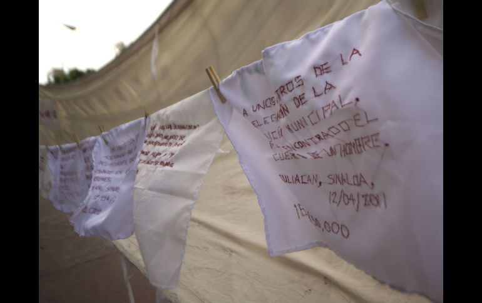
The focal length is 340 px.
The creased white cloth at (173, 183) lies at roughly 0.661 m from the camera.
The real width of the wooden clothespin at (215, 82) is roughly 0.014 m.
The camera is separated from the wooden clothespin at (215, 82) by 0.603 m.
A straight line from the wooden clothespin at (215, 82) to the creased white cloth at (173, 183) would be 0.211 m long.
